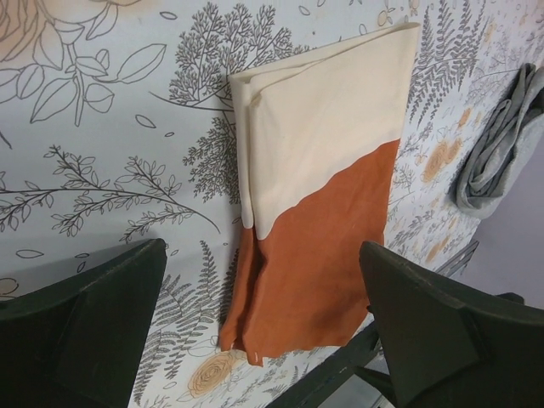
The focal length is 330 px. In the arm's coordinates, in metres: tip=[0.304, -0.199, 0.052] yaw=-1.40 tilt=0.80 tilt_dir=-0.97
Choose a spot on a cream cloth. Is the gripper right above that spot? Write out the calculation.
Cream cloth: at (320, 108)
Going straight down, the gripper lands at: (217, 215)
Error right in the picture ≈ 0.065 m
Error up in the picture ≈ 0.045 m
Picture right, in the arm's axes = (cos(yaw), sin(yaw)) = (cos(-1.40), sin(-1.40)) = (0.170, -0.985)
Picture up, in the arm's axes = (-sin(yaw), cos(yaw)) = (0.985, 0.170)
Move = error right × picture right + error up × picture up = 0.065 × (0.170, -0.985) + 0.045 × (0.985, 0.170) = (0.055, -0.056) m
Target = tip + move = (0.304, -0.199) + (0.055, -0.056) = (0.359, -0.255) m
Distance to move = √(0.055² + (-0.056)²) = 0.078 m
Lined up (within 0.02 m)? 0.078 ≥ 0.02, so no
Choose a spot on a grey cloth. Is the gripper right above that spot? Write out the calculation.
Grey cloth: at (514, 127)
Going straight down, the gripper lands at: (217, 215)
Error right in the picture ≈ 0.393 m
Error up in the picture ≈ -0.035 m (measured in the arm's xy plane; from this camera angle, the point appears above the landing spot)
Picture right, in the arm's axes = (cos(yaw), sin(yaw)) = (cos(-1.40), sin(-1.40)) = (0.170, -0.985)
Picture up, in the arm's axes = (-sin(yaw), cos(yaw)) = (0.985, 0.170)
Move = error right × picture right + error up × picture up = 0.393 × (0.170, -0.985) + (-0.035) × (0.985, 0.170) = (0.032, -0.393) m
Target = tip + move = (0.304, -0.199) + (0.032, -0.393) = (0.336, -0.592) m
Distance to move = √(0.032² + (-0.393)²) = 0.394 m
Lined up (within 0.02 m)? 0.394 ≥ 0.02, so no
